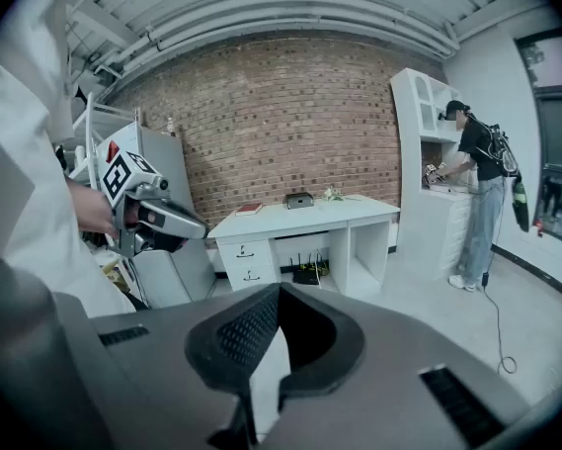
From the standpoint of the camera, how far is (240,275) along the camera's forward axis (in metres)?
0.984

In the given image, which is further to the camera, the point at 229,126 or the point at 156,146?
the point at 229,126

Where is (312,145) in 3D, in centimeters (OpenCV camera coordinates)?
(28.2, -70.2, 120.4)

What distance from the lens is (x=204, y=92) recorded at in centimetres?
100.9

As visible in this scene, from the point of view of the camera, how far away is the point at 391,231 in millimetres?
1469

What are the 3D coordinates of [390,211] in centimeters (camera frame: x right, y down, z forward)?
(66.3, -7.4, 77.9)

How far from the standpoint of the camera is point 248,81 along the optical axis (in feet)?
3.255

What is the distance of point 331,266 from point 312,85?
68.27 inches

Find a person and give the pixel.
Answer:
(479,195)

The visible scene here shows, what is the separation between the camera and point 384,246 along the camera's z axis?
38.07 inches

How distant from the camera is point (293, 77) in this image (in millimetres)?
982

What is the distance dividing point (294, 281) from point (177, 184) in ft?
4.531

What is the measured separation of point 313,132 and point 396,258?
62.97 inches

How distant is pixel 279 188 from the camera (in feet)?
4.377

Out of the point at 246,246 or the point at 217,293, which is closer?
the point at 246,246

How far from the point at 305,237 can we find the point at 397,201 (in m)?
1.103

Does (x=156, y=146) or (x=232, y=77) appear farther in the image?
(x=232, y=77)

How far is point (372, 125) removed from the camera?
111.7 centimetres
